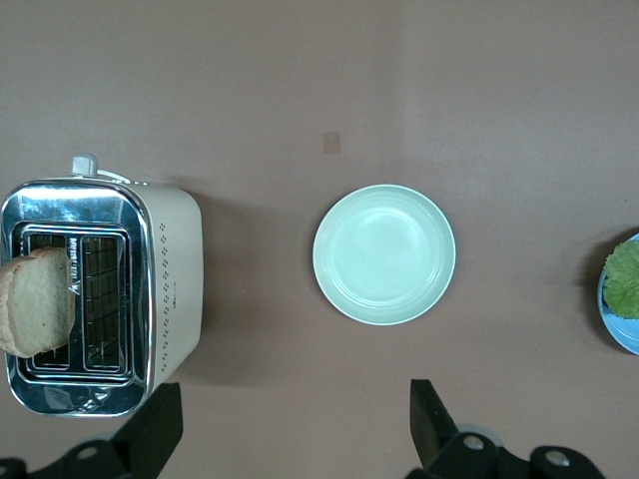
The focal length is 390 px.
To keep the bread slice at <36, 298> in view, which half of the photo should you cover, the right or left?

right

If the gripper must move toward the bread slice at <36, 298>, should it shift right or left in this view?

left

